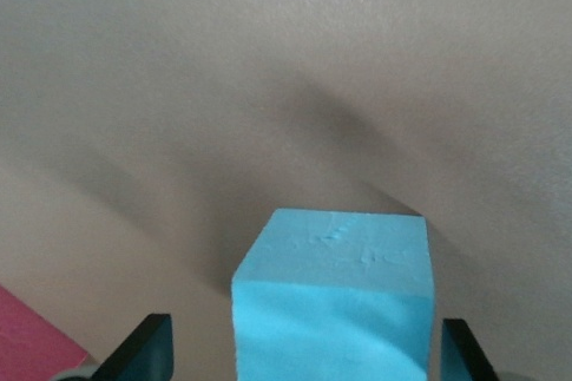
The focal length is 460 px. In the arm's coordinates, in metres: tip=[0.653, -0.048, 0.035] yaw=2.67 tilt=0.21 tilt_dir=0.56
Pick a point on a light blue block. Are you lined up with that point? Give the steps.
Light blue block: pixel (334, 290)
Where the gripper would land: (307, 342)
Error right in the picture ≈ 0.013 m
Error up in the picture ≈ 0.032 m
Picture right, in the arm's axes = (cos(yaw), sin(yaw)) = (cos(2.67), sin(2.67)) = (-0.891, 0.454)
Picture up, in the arm's axes = (-sin(yaw), cos(yaw)) = (-0.454, -0.891)
Move = error right × picture right + error up × picture up = 0.013 × (-0.891, 0.454) + 0.032 × (-0.454, -0.891) = (-0.026, -0.023) m
New position = tip + move = (0.653, -0.048) + (-0.026, -0.023) = (0.627, -0.071) m
Distance to move = √((-0.026)² + (-0.023)²) = 0.035 m
Lined up (within 0.02 m)? 0.035 ≥ 0.02, so no
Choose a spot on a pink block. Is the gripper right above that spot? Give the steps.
Pink block: pixel (11, 349)
Where the gripper would land: (307, 342)
Error right in the picture ≈ -0.141 m
Error up in the picture ≈ -0.027 m
Picture right, in the arm's axes = (cos(yaw), sin(yaw)) = (cos(2.67), sin(2.67)) = (-0.891, 0.454)
Picture up, in the arm's axes = (-sin(yaw), cos(yaw)) = (-0.454, -0.891)
Move = error right × picture right + error up × picture up = -0.141 × (-0.891, 0.454) + (-0.027) × (-0.454, -0.891) = (0.138, -0.040) m
New position = tip + move = (0.653, -0.048) + (0.138, -0.040) = (0.791, -0.088) m
Distance to move = √(0.138² + (-0.040)²) = 0.144 m
Lined up (within 0.02 m)? 0.144 ≥ 0.02, so no
